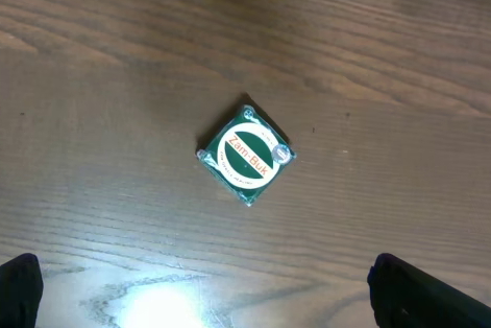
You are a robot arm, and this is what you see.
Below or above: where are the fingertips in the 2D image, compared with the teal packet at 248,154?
below
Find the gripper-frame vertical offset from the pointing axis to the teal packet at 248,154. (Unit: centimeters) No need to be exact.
down 6 centimeters
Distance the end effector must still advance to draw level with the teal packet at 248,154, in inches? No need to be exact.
7 inches
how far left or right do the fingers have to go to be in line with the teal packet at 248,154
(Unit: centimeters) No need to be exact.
right 4 centimeters
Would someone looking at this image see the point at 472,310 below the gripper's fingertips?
yes
